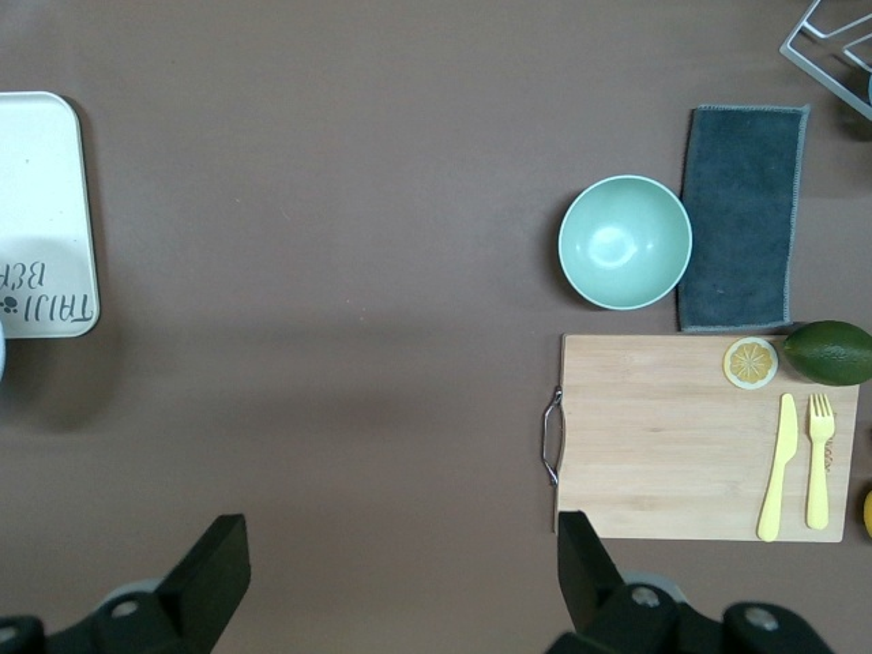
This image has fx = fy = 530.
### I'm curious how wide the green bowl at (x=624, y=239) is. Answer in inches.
5.1 inches

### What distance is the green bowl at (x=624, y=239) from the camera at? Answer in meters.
0.565 meters

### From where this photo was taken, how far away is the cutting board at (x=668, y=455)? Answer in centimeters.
59.3 centimeters

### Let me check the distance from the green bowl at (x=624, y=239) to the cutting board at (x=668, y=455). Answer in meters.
0.249 meters

